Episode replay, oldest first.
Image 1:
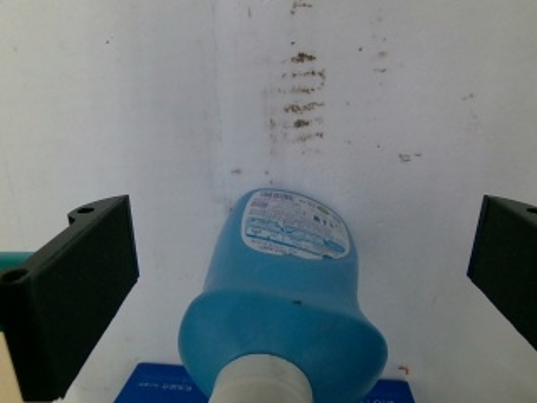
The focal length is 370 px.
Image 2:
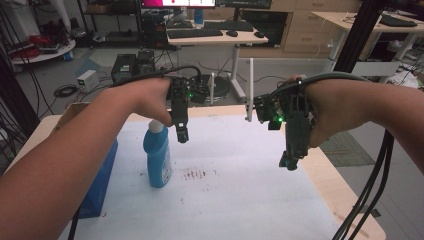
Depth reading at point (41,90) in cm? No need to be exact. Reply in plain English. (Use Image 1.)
Maybe 27cm.
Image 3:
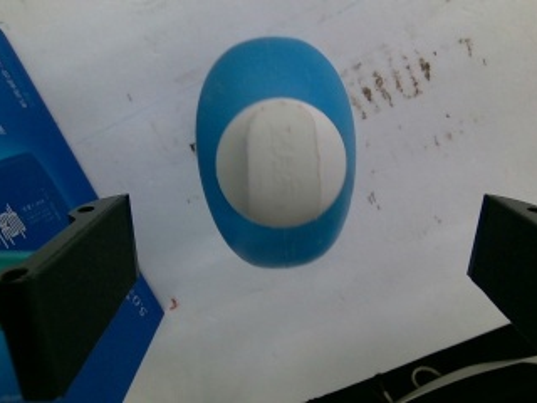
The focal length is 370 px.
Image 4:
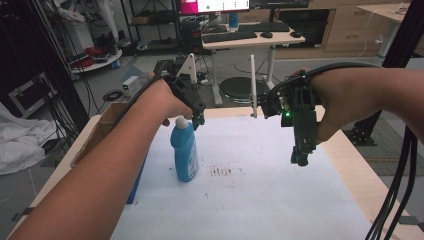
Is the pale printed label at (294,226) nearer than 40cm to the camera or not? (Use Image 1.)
yep
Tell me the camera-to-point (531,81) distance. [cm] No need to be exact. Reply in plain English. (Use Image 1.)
Point (531,81) sits about 25cm away.
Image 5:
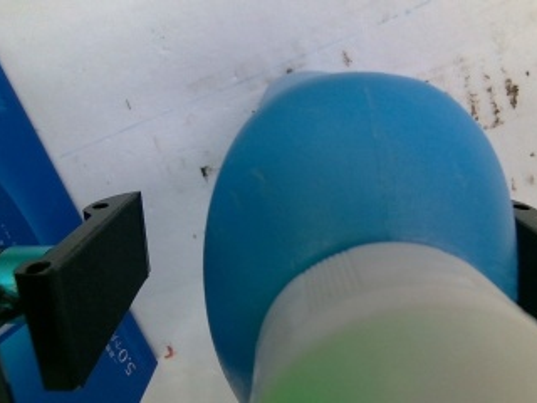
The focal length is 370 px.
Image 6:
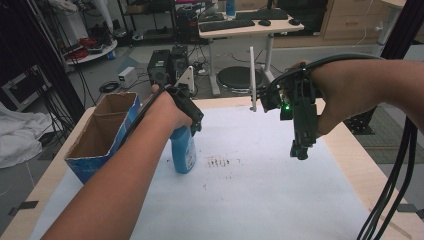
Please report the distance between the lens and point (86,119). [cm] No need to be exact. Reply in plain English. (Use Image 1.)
Its depth is about 28cm.
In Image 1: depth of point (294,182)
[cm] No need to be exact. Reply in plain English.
It's roughly 28cm from the lens.
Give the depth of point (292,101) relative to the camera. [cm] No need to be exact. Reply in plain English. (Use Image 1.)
Close to 26cm.
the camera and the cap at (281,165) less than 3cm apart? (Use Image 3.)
nope
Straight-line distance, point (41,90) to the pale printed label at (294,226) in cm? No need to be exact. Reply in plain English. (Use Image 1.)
Just about 22cm.
